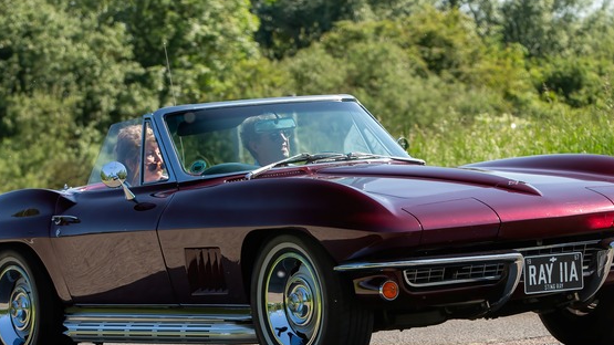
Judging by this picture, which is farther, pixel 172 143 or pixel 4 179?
pixel 4 179

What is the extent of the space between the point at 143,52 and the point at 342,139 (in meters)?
38.0

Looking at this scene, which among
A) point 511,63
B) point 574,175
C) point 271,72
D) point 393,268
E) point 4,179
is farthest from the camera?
point 511,63

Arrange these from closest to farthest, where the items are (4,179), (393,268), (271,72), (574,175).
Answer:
(393,268)
(574,175)
(4,179)
(271,72)

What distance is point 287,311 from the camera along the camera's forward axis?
6431 millimetres

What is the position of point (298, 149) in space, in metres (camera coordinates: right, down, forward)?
(-0.05, -0.13, 7.62)

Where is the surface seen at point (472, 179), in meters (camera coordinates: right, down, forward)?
(0.83, 0.04, 6.59)

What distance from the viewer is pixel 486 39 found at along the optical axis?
62793 mm

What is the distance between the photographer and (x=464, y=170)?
6.89 m

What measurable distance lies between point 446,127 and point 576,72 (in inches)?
1072

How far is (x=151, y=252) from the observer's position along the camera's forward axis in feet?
24.0

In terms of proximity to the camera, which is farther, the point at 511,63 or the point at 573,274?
the point at 511,63

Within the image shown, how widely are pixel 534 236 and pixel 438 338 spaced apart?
2.61 meters

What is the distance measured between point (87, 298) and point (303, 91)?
37.5m

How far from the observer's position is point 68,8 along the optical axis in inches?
1808

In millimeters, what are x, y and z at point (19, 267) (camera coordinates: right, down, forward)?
(-1819, 598, 8400)

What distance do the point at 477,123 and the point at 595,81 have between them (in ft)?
74.3

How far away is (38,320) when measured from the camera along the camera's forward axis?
812cm

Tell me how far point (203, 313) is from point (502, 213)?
1794 mm

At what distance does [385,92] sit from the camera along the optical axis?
4117 centimetres

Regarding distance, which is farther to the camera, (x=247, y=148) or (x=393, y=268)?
(x=247, y=148)

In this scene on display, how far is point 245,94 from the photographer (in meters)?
45.1

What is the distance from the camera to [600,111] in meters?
20.1
